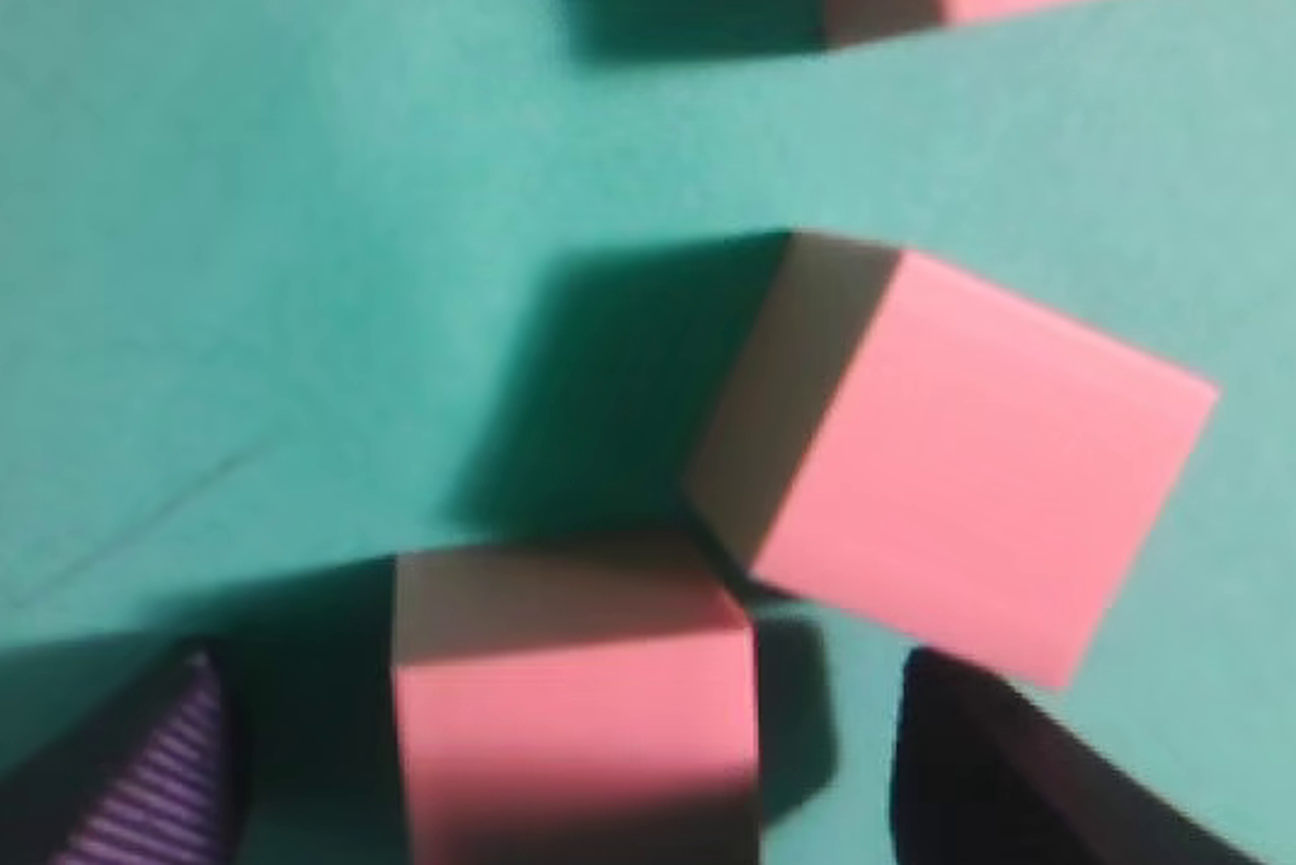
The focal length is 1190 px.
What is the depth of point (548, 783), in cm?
10.0
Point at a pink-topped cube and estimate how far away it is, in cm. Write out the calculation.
Position in the image: (933, 456)
Edge pixels: (735, 369), (1136, 546)
Span in pixels = √((1136 - 735)² + (546 - 369)²) = 438 px
True span ≈ 3.9 cm
Distance from the camera = focal length · true span / span in pixels = 1190 · 3.9 / 438 = 10.6 cm
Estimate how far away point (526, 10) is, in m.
0.12
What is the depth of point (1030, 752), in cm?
9.3
